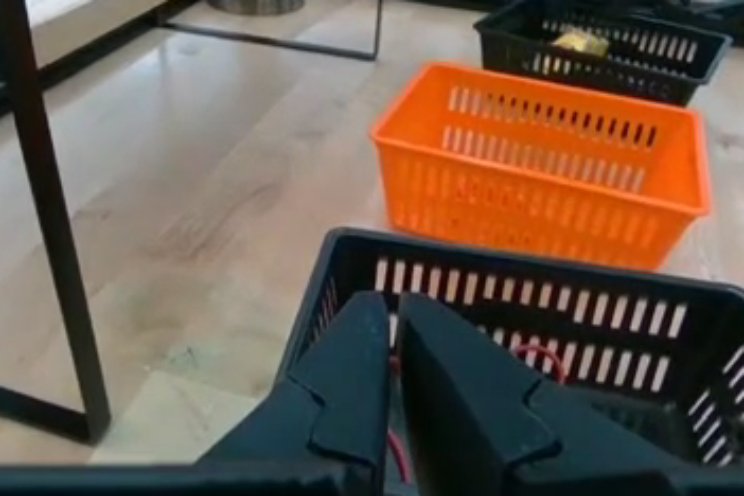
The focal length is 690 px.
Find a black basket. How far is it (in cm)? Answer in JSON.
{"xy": [670, 47], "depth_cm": 51.2}
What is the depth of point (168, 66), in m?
0.55
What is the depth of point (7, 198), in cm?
37.7
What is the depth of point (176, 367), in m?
0.28
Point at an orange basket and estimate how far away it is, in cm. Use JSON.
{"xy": [511, 168], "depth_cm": 30.8}
